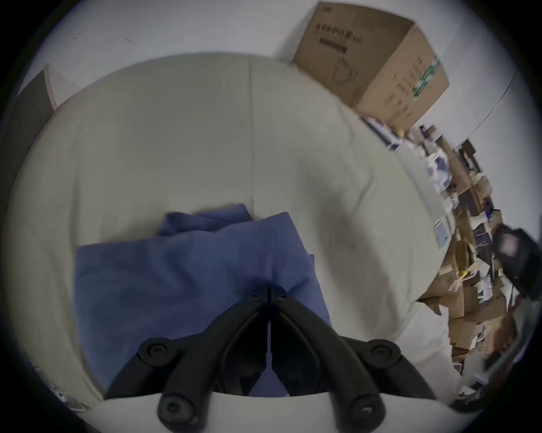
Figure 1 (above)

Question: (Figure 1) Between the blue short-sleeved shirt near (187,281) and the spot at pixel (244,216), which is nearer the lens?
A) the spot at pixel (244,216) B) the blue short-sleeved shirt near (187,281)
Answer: B)

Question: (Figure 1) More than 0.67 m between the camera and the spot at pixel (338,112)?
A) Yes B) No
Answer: B)

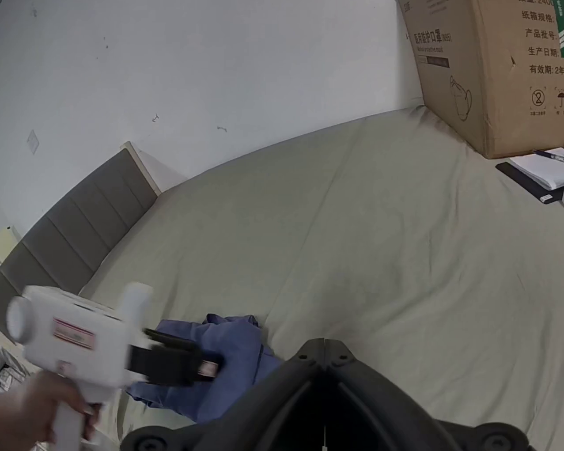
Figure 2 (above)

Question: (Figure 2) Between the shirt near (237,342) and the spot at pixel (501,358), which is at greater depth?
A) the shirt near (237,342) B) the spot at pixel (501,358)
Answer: A)

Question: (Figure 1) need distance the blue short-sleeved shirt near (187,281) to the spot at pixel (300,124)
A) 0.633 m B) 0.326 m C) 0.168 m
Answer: B)

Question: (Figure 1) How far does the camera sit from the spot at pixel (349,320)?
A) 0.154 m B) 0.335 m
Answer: A)

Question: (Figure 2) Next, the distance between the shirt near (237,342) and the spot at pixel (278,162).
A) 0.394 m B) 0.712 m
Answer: B)

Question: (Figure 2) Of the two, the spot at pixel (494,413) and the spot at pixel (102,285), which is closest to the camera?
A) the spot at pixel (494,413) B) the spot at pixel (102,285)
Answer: A)

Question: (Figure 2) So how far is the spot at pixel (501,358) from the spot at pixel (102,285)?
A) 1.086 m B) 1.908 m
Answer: A)

